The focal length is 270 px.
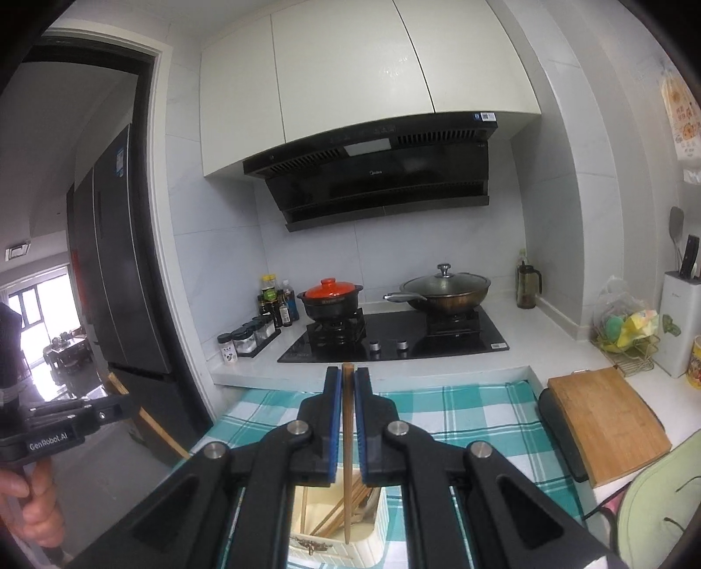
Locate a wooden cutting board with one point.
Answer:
(609,420)

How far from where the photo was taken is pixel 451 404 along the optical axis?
59.5 cm

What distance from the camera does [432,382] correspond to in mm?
664

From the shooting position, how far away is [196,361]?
0.81 metres

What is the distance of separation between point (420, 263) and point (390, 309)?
0.25 m

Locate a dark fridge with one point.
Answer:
(114, 285)

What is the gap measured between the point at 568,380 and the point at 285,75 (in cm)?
124.2

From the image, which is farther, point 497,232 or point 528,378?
point 497,232

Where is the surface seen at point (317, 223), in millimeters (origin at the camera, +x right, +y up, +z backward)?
(-123, 345, -1126)

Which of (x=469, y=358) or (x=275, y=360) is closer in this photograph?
(x=469, y=358)

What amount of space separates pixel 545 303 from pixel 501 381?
1.554 ft

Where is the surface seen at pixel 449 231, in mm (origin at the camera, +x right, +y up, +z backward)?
(448, 309, -1075)

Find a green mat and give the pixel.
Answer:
(657, 504)

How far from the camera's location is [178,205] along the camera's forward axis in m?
0.76

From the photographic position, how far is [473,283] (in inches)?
31.73

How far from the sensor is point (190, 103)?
2.389 ft

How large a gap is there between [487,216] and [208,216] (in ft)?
3.78

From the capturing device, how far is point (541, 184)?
0.71 m

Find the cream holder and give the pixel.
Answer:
(342,543)

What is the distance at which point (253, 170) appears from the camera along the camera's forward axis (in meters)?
0.84

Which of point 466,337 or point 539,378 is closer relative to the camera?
point 539,378
